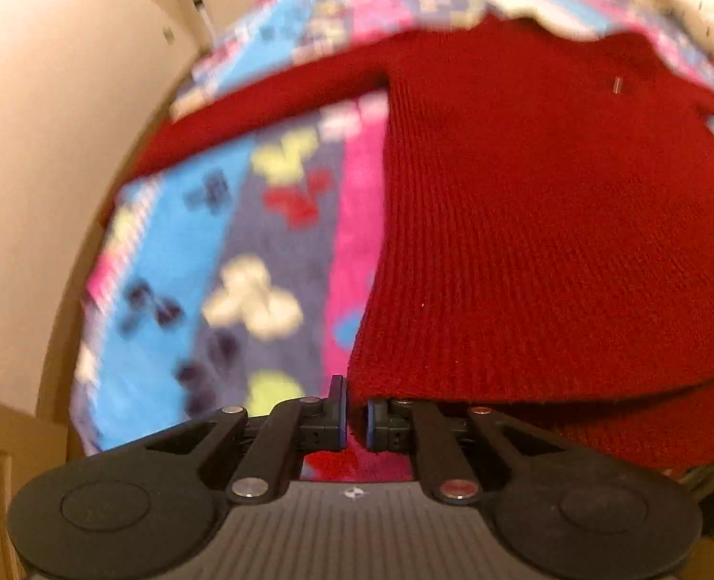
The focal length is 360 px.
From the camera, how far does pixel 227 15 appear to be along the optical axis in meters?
1.510

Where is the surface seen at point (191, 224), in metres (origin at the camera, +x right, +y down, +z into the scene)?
(-0.154, -0.062, 0.302)

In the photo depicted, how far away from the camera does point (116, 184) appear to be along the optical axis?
3.866ft

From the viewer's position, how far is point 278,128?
356 mm

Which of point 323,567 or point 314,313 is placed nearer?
point 323,567

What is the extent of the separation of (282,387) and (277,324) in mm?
44

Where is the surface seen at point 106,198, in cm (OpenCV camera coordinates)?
(-99.2, -36.9, 112.3)

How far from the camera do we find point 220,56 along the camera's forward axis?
1.761ft

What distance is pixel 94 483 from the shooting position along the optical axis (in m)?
0.048

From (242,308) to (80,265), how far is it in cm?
116.0

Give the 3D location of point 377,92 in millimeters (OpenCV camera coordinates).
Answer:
(24, -227, 362)

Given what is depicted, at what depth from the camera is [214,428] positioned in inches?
3.19

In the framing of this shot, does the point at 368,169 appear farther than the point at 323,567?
Yes

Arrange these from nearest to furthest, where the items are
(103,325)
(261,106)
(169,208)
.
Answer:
1. (103,325)
2. (169,208)
3. (261,106)

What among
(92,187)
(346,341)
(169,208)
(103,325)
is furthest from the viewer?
(92,187)

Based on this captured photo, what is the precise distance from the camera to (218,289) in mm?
259

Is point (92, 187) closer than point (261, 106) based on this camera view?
No

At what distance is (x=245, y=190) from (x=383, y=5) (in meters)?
0.609

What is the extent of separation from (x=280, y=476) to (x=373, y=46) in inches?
19.97

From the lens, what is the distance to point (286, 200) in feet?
0.963

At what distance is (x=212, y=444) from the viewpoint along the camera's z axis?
7.2cm

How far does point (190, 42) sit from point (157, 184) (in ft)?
6.680

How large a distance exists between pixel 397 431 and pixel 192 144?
38.7 cm
